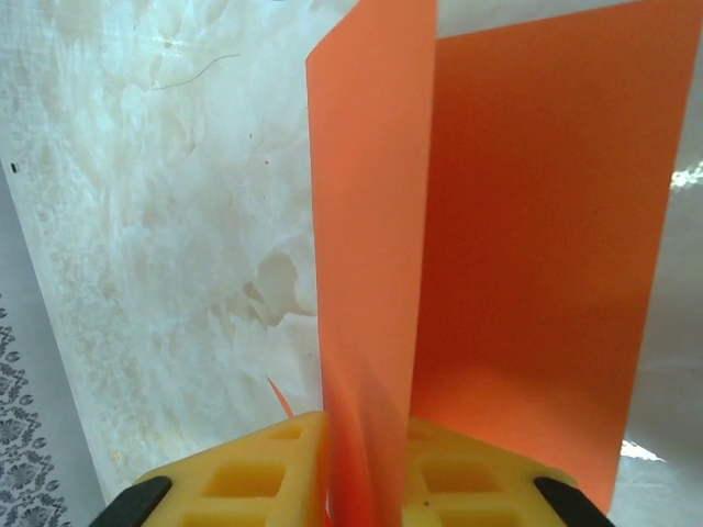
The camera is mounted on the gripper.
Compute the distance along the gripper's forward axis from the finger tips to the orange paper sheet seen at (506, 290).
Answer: 1.9 cm
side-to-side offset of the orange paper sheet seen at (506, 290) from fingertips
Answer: 3.5 cm to the right
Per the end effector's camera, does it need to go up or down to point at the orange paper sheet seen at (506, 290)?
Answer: Up
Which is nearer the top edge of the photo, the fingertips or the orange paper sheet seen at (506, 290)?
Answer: The orange paper sheet seen at (506, 290)
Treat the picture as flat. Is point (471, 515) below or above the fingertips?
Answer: Below
